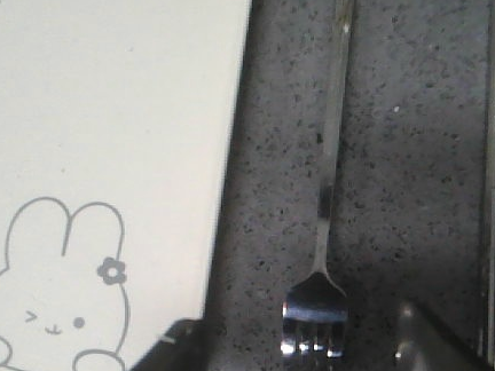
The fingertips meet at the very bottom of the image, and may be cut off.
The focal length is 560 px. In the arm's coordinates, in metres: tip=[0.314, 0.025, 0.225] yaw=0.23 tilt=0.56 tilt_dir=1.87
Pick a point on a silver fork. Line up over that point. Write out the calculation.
Silver fork: pixel (315, 310)
Going straight down, the gripper lands at: (321, 339)
Gap right in the picture ≈ -0.002 m
Gap up in the picture ≈ 0.011 m
Picture right, in the arm's axes = (cos(yaw), sin(yaw)) = (cos(0.23), sin(0.23)) = (0.974, 0.228)
Picture up, in the arm's axes = (-sin(yaw), cos(yaw)) = (-0.228, 0.974)
Move = gap right × picture right + gap up × picture up = -0.002 × (0.974, 0.228) + 0.011 × (-0.228, 0.974) = (-0.004, 0.010) m
Goal = tip + move = (0.314, 0.025) + (-0.004, 0.010) = (0.310, 0.035) m
Length of the move = √((-0.004)² + 0.010²) = 0.011 m
Already lined up (within 0.02 m)? 0.011 < 0.02, so yes
